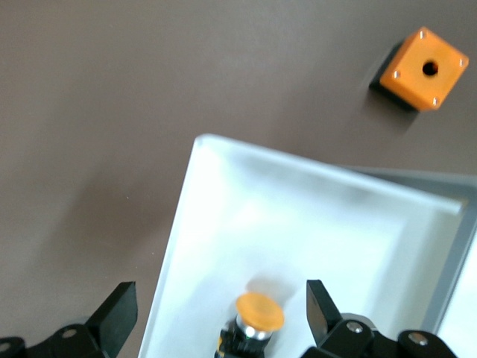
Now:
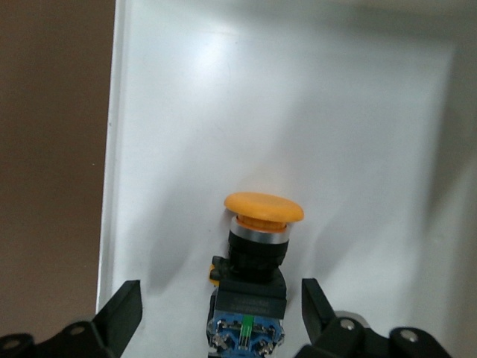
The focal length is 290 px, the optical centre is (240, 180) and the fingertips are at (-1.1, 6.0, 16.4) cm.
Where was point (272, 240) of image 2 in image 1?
[260, 336]
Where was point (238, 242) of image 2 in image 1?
[239, 332]
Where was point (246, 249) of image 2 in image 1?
[243, 339]
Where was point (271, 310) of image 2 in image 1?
out of view
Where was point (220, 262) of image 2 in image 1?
[226, 335]
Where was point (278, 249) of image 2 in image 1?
[263, 342]
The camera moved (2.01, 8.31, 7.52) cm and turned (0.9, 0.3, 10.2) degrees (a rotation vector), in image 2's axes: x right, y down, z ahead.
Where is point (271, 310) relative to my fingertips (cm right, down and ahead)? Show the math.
Same point in image 1: out of view, so can't triangulate
Estimated depth ≈ 15.2 cm
Right of the camera = (x − centre x) × depth / focal length = (271 − 240) × 15.2 / 290 = 1.6 cm
Down from the camera = (y − centre y) × depth / focal length = (310 − 180) × 15.2 / 290 = 6.8 cm
From the fingertips = (right, down, depth) − fingertips = (1.6, 6.8, 15.2) − (-1.1, 6.0, 16.4) = (2.7, 0.8, -1.2) cm
Is that point where the fingertips would close? maybe
